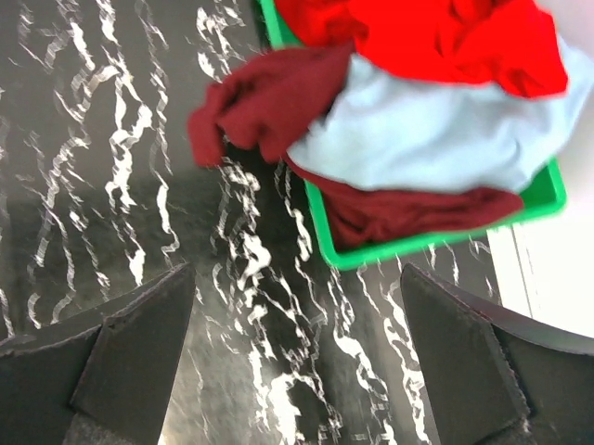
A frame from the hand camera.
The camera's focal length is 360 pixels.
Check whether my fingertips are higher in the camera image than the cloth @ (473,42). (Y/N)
N

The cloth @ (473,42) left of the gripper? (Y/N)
N

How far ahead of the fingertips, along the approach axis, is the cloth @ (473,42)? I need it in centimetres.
19.5 centimetres

